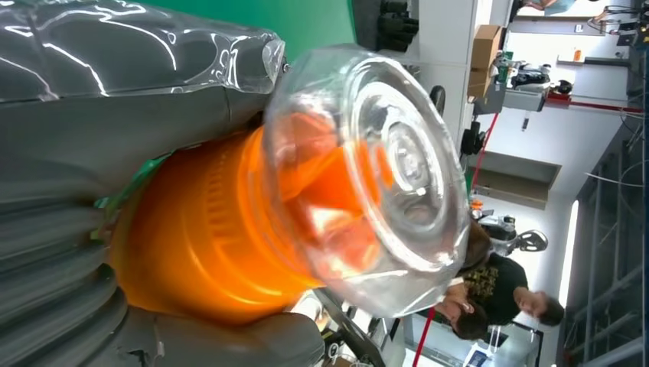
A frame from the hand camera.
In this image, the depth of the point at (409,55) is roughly 2.78 m.
